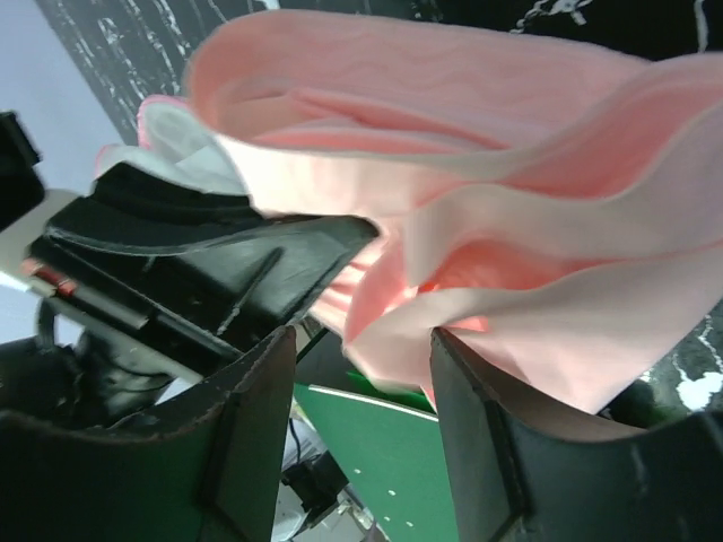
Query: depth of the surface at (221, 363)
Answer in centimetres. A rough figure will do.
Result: 20 cm.
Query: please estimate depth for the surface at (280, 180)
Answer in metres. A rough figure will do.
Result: 0.15 m.
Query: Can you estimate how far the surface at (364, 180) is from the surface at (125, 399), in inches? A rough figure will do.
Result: 7 in.
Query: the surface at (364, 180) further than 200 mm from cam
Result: No.
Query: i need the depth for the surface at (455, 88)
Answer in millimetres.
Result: 134 mm.
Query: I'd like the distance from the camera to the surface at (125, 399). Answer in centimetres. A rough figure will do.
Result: 23 cm.
